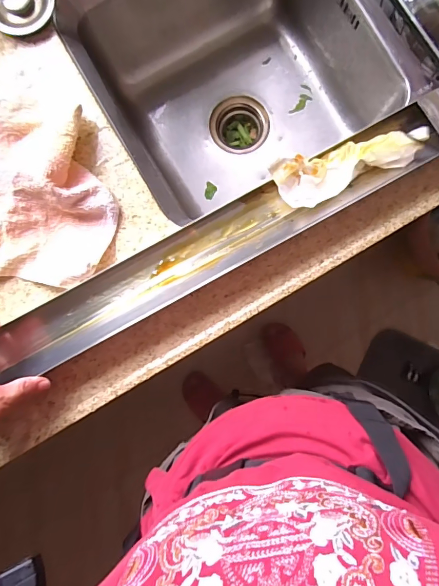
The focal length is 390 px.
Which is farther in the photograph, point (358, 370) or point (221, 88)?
point (358, 370)

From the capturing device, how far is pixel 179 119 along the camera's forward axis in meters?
0.71

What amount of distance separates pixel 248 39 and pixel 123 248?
494mm

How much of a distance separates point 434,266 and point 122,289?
881mm

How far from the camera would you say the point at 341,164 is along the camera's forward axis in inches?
17.42

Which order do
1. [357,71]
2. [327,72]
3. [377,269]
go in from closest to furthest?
[357,71]
[327,72]
[377,269]

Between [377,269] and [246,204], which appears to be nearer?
[246,204]

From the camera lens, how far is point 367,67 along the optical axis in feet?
1.85

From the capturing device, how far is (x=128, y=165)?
0.48m

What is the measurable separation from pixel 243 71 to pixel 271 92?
0.07m

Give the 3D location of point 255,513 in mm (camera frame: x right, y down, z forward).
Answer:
(19, 116, 207)

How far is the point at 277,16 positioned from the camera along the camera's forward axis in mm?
676

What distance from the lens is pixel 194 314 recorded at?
0.47 meters

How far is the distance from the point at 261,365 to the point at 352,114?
75.4cm

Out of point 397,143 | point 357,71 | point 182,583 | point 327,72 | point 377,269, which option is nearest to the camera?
point 182,583

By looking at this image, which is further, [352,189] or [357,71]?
[357,71]

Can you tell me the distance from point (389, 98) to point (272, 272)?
33.0 cm

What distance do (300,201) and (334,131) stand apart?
1.070ft

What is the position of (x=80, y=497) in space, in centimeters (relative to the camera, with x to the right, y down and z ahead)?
(-45.3, 67.1, 132.7)

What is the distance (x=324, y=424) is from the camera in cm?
35.0

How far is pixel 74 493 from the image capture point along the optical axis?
4.302 feet

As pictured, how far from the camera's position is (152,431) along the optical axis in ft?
4.07

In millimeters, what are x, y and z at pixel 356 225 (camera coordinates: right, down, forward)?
(167, -83, 463)
